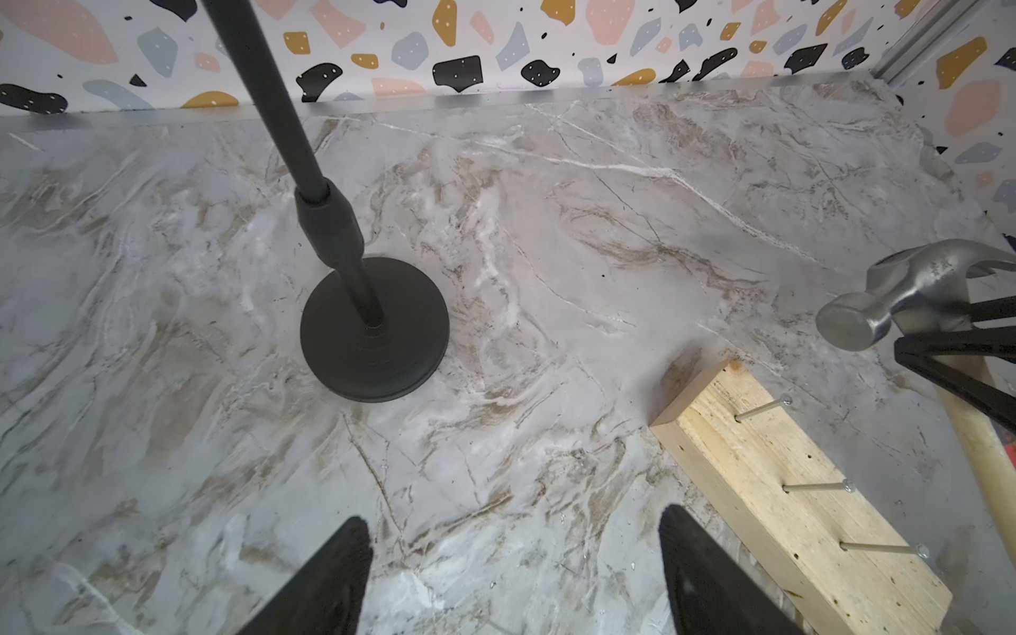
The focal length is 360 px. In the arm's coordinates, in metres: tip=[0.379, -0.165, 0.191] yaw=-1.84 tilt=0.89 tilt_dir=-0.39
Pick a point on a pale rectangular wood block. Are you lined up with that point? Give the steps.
Pale rectangular wood block: at (797, 522)
Spot straight below the gripper: (466, 511)
Gap right in the picture ≈ 0.226 m
Gap up in the picture ≈ -0.008 m
Picture right, in the arm's axes = (cos(yaw), sin(yaw)) = (cos(-1.84), sin(-1.84)) = (-0.266, -0.964)
Picture up, in the arm's axes = (-sin(yaw), cos(yaw)) = (0.964, -0.266)
Move = gap right · picture right + gap up · picture up = 0.226 · (-0.266, -0.964) + (-0.008) · (0.964, -0.266) = (-0.068, -0.216) m
Target = tip + move = (0.379, -0.165) + (-0.068, -0.216) = (0.311, -0.381) m
Length of the move = √((-0.068)² + (-0.216)²) = 0.226 m
Lined up (within 0.02 m)? 0.226 ≥ 0.02, so no
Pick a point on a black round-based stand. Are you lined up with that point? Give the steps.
Black round-based stand: at (377, 334)
Spot straight below the gripper: (466, 511)
Gap right in the picture ≈ -0.072 m
Gap up in the picture ≈ 0.114 m
Picture right, in the arm's axes = (cos(yaw), sin(yaw)) = (cos(-1.84), sin(-1.84)) = (-0.266, -0.964)
Picture up, in the arm's axes = (-sin(yaw), cos(yaw)) = (0.964, -0.266)
Move = gap right · picture right + gap up · picture up = -0.072 · (-0.266, -0.964) + 0.114 · (0.964, -0.266) = (0.129, 0.039) m
Target = tip + move = (0.379, -0.165) + (0.129, 0.039) = (0.508, -0.126) m
Length of the move = √(0.129² + 0.039²) = 0.135 m
Lined up (within 0.02 m)? 0.135 ≥ 0.02, so no
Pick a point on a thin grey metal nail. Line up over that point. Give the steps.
Thin grey metal nail: at (759, 409)
Spot straight below the gripper: (466, 511)
Gap right in the picture ≈ 0.211 m
Gap up in the picture ≈ 0.062 m
Picture right, in the arm's axes = (cos(yaw), sin(yaw)) = (cos(-1.84), sin(-1.84)) = (-0.266, -0.964)
Picture up, in the arm's axes = (-sin(yaw), cos(yaw)) = (0.964, -0.266)
Move = gap right · picture right + gap up · picture up = 0.211 · (-0.266, -0.964) + 0.062 · (0.964, -0.266) = (0.004, -0.220) m
Target = tip + move = (0.379, -0.165) + (0.004, -0.220) = (0.383, -0.385) m
Length of the move = √(0.004² + (-0.220)²) = 0.220 m
Lined up already (within 0.02 m)? 0.220 ≥ 0.02, so no
